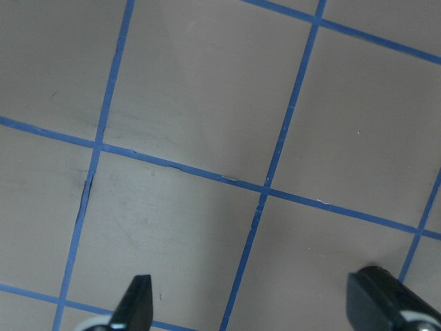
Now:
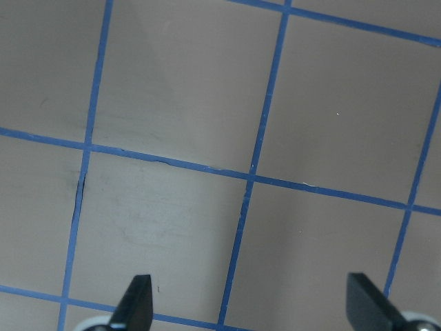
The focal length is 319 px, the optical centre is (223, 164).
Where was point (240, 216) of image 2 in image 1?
[251, 228]
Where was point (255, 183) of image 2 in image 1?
[269, 196]
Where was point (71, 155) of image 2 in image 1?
[80, 153]
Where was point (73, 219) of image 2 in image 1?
[77, 220]
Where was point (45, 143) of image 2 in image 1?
[52, 139]
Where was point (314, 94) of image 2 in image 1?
[337, 110]
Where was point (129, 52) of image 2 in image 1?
[150, 50]
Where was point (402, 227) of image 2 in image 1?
[410, 250]
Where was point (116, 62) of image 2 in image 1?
[135, 60]
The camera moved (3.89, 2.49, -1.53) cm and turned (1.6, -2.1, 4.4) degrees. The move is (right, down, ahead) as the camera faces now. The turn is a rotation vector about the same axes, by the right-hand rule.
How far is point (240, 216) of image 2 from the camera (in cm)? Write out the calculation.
Match in image 1: (251, 228)
Lens distortion: small
With the camera's turn undone = (251, 228) rotated by (-1.6, 2.1, -4.4) degrees = (268, 235)
Parallax in x = 268 − 240 = 28 px
Pixels from centre = 268 − 223 = 45 px
Depth = (focal length × move right − pixels from centre × move ahead) ÷ parallax = (319 × 3.89 − 45 × (-1.53)) ÷ 28 = (1240.91 − (-68.85)) ÷ 28 = 1309.76 ÷ 28 = 46.8 cm
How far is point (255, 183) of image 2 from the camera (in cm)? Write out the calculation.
Match in image 1: (269, 196)
Lens distortion: small
With the camera's turn undone = (269, 196) rotated by (-1.6, 2.1, -4.4) degrees = (284, 201)
Parallax in x = 284 − 255 = 29 px
Pixels from centre = 284 − 223 = 61 px
Depth = (focal length × move right − pixels from centre × move ahead) ÷ parallax = (319 × 3.89 − 61 × (-1.53)) ÷ 29 = (1240.91 − (-93.33)) ÷ 29 = 1334.24 ÷ 29 = 46.0 cm
